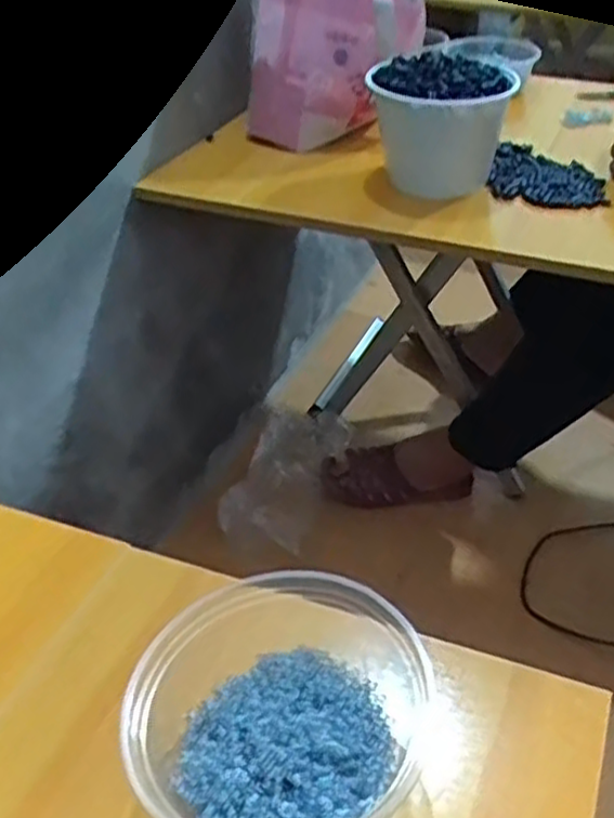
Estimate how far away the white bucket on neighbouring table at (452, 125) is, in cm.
89.5
